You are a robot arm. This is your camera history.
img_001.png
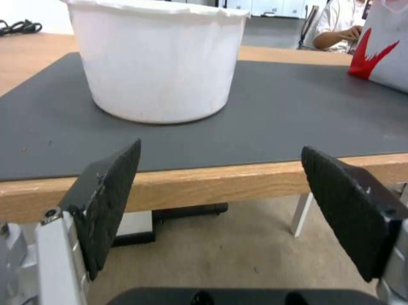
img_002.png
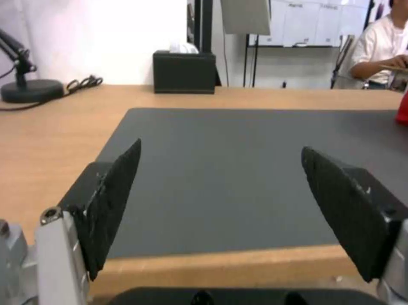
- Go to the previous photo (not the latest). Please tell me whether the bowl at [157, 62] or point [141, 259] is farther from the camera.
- Of the bowl at [157, 62] and point [141, 259], the one farther from the camera is point [141, 259].
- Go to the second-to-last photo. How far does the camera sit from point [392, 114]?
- The z-distance from the camera to point [392, 114] is 346 millimeters.
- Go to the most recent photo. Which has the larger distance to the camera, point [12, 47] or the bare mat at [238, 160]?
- Between the bare mat at [238, 160] and point [12, 47], the one that lies farther from the camera is point [12, 47].
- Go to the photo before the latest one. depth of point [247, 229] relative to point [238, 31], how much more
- Along the optical axis, point [247, 229] is offset behind point [238, 31] by 1007 millimeters.
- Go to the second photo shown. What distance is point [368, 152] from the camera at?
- Point [368, 152] has a depth from the camera of 393 millimeters.
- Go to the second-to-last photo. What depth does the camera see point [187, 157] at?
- The camera sees point [187, 157] at a depth of 207 millimeters.
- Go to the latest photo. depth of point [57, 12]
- The estimated depth of point [57, 12] from the camera is 686 millimeters.
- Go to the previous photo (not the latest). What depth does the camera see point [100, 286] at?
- Relative to the camera, point [100, 286] sits at a depth of 959 millimeters.
